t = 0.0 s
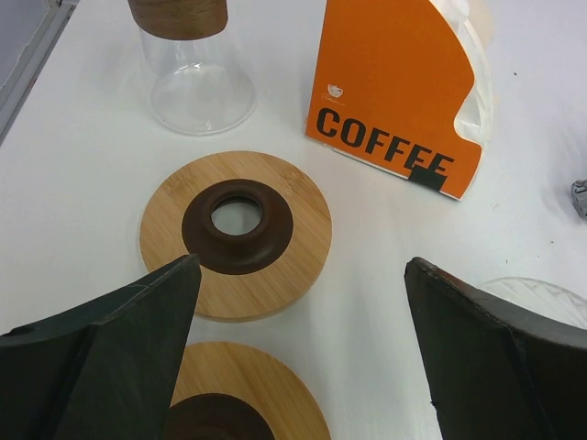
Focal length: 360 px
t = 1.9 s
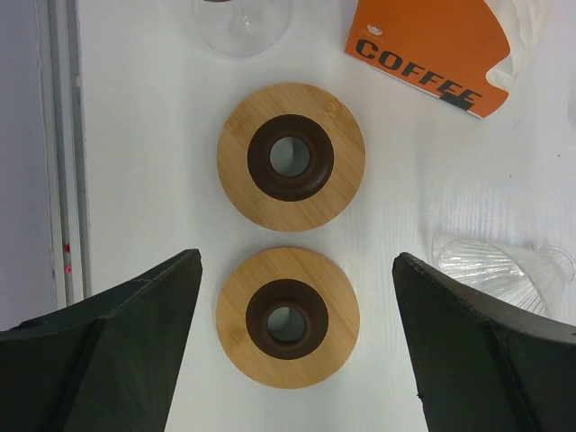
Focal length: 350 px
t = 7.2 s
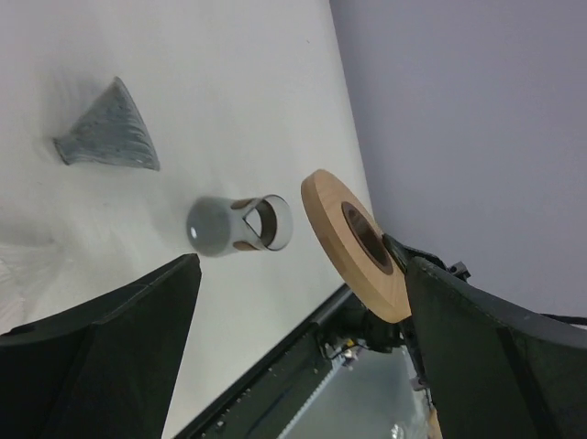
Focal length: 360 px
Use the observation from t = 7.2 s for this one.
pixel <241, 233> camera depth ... 44.4 cm
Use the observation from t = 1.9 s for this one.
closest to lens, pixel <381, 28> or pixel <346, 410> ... pixel <381, 28>
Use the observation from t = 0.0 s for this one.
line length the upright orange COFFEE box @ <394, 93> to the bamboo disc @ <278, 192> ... 9.7 cm
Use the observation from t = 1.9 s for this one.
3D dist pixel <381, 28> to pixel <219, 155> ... 15.0 cm
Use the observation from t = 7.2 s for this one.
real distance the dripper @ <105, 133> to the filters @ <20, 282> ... 17.0 cm
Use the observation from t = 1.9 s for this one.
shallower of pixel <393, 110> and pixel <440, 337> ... pixel <440, 337>
